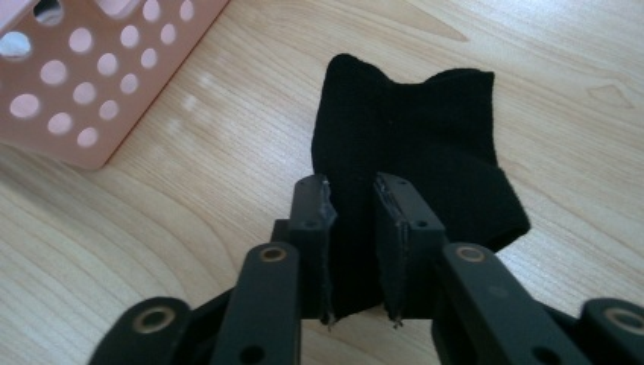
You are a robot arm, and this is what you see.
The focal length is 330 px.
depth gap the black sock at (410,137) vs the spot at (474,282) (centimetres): 9
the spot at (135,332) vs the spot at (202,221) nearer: spot at (135,332)
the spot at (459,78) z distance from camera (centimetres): 16
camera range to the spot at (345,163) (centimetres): 13
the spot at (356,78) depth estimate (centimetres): 15
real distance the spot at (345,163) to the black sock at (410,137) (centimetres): 4
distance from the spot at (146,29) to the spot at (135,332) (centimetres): 14
